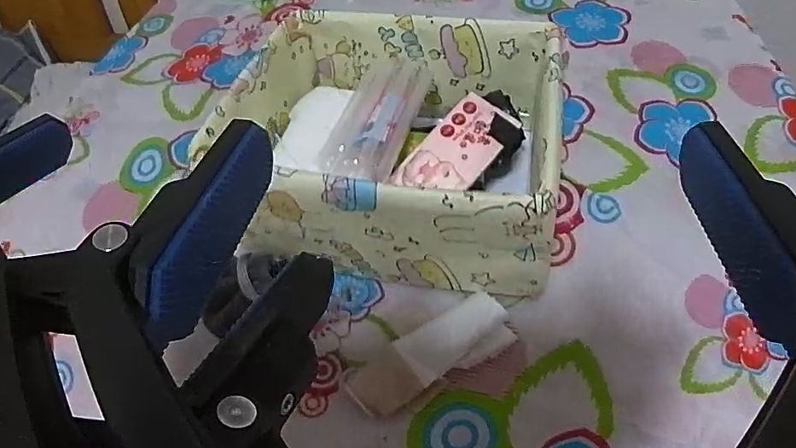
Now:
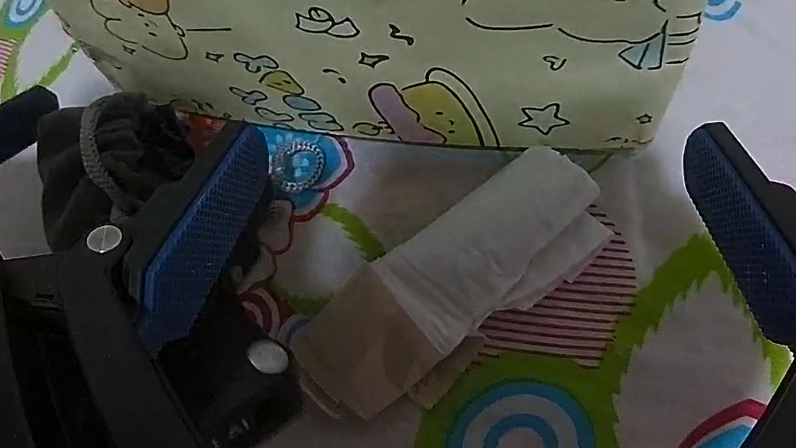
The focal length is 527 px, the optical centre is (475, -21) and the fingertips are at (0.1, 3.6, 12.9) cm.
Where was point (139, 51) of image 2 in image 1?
[274, 233]
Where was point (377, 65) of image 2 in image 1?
[401, 251]
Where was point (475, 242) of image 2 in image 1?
[443, 335]
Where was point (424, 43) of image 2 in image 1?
[423, 244]
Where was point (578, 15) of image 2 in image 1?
[490, 240]
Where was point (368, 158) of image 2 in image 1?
[392, 292]
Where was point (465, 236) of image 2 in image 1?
[438, 332]
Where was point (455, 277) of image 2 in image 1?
[432, 353]
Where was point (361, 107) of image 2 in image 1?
[391, 268]
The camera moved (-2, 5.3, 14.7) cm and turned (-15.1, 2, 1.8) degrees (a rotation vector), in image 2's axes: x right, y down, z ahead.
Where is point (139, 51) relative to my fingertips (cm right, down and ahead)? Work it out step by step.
In image 1: (274, 233)
Lens distortion: large, but it mostly cancels out here
With the camera's turn undone = (274, 233) rotated by (15.1, -2, -1.8) degrees = (276, 86)
Disparity in x = 276 − 139 = 137 px
Pixels from centre = 276 − 475 = -199 px
Depth = (focal length × move right − pixels from centre × move ahead) ÷ disparity = (527 × (-2) − (-199) × 14.7) ÷ 137 = (-1054 − (-2925.3)) ÷ 137 = 1871.3 ÷ 137 = 13.7 cm
Right of the camera ≈ -10.3 cm
Down from the camera ≈ 2.2 cm
Offset = (right, down, depth) − fingertips = (-10.3, 2.2, 13.7) − (0.1, 3.6, 12.9) = (-10.4, -1.4, 0.8) cm
Between the fingers? no
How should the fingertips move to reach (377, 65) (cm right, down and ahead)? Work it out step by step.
In image 1: (401, 251)
Lens distortion: too large to triangulate
Depth ≈ 12.7 cm
Right of the camera = (x − centre x) × depth ÷ focal length = (377 − 475) × 12.7 ÷ 527 = -2.4 cm
Down from the camera = (y − centre y) × depth ÷ focal length = (65 − (-21)) × 12.7 ÷ 527 = 2.1 cm
Offset = (right, down, depth) − fingertips = (-2.4, 2.1, 12.7) − (0.1, 3.6, 12.9) = (-2.5, -1.5, -0.2) cm
Between the fingers? maybe
